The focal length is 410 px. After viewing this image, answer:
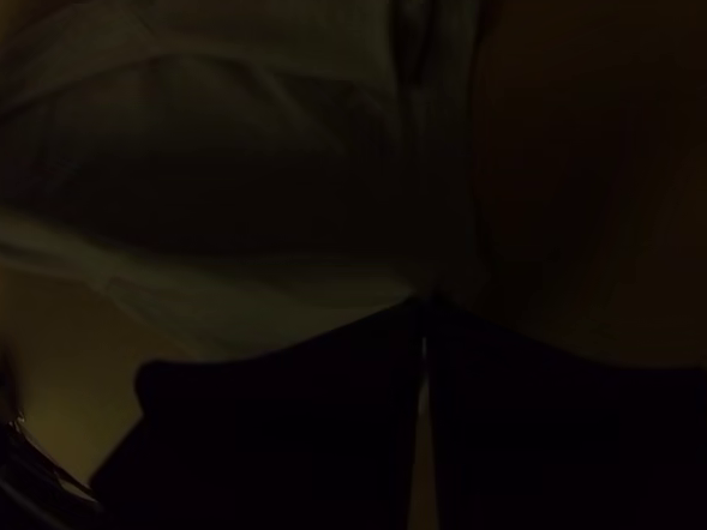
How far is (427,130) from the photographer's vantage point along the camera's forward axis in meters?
0.198

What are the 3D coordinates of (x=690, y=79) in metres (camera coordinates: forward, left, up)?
(0.151, -0.181, 0.096)

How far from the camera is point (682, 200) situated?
16.8 centimetres

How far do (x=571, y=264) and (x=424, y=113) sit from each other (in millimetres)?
111

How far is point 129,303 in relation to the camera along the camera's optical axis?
24.1 centimetres

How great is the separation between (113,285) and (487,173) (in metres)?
0.242

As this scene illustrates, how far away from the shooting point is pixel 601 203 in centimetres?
18.3

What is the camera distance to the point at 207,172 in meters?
0.240

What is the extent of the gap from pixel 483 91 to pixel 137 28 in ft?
0.781

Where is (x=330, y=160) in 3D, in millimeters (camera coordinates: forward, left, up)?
(214, 13, 55)

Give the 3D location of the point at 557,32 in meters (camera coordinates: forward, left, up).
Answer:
(0.169, -0.103, 0.119)

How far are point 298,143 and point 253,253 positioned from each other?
0.213 feet

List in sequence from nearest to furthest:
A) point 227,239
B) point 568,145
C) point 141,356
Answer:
point 568,145
point 227,239
point 141,356

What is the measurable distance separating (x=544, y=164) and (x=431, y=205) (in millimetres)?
62

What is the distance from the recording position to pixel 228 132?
23.0cm

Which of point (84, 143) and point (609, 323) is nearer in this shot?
point (609, 323)

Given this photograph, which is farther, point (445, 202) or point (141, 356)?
point (141, 356)

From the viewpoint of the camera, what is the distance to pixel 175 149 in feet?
0.799

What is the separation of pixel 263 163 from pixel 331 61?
6.9 cm

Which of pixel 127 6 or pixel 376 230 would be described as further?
pixel 127 6

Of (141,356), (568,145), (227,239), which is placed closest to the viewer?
(568,145)

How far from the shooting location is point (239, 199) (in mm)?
235

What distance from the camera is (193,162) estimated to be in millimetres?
241
